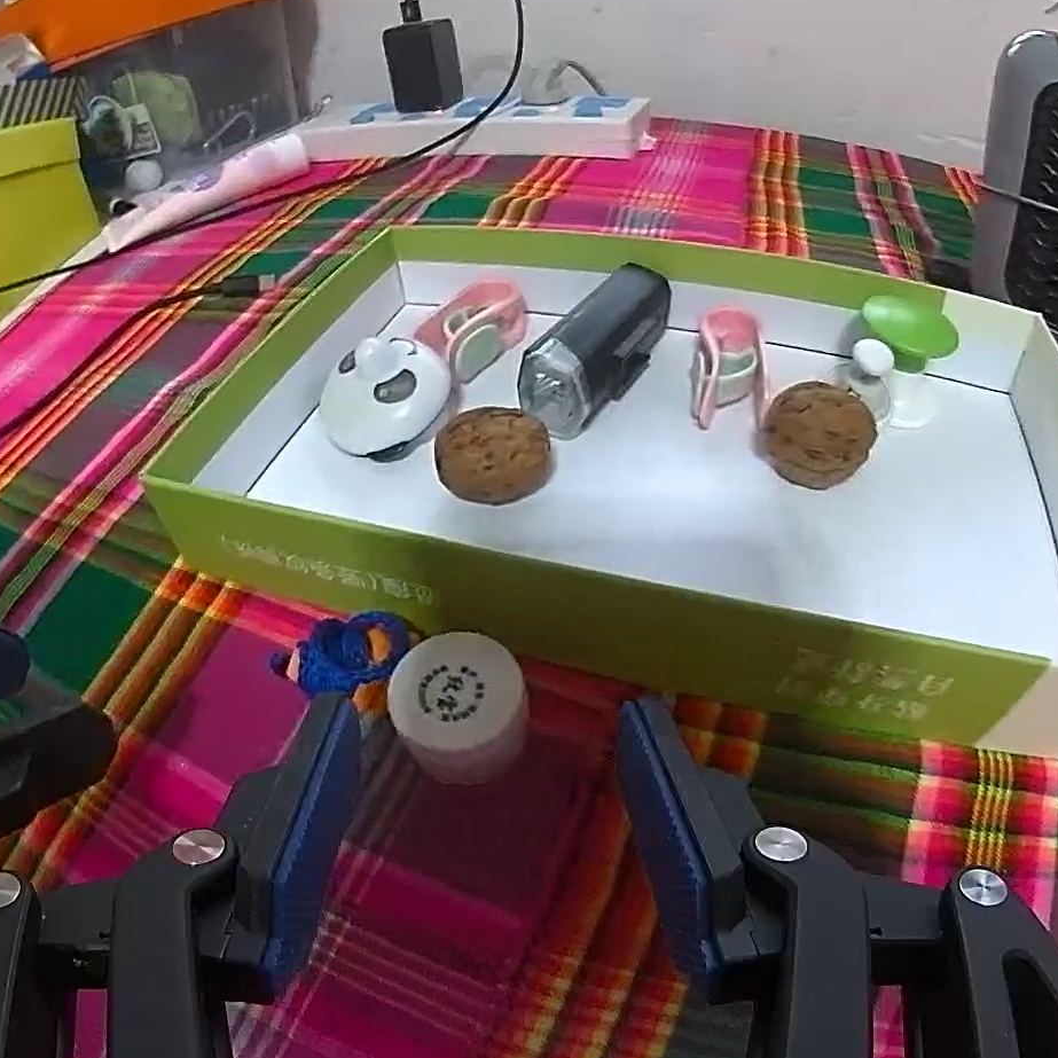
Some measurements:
(1) Wider than 7 cm? I mean the small white jar.
Solution: No.
(2) Looking at this photo, what's the depth of the green box in cm? No need to be exact.
Solution: Roughly 13 cm.
(3) Depth to the small white jar, please. In cm, please. No need to be exact.
Solution: Looks like 13 cm.
